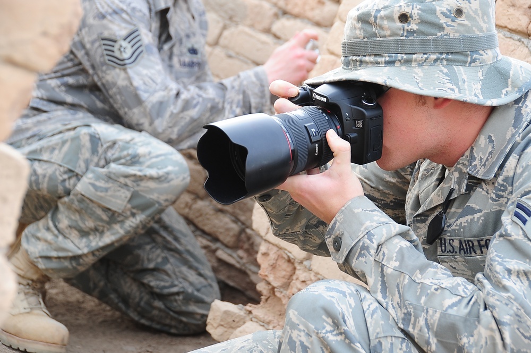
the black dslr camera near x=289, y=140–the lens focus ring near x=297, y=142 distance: 0.5 in.
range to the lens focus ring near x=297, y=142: 46.8 in.
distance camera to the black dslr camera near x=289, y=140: 46.5 in.
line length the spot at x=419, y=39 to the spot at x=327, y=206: 10.2 in.
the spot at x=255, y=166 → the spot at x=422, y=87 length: 9.9 in.
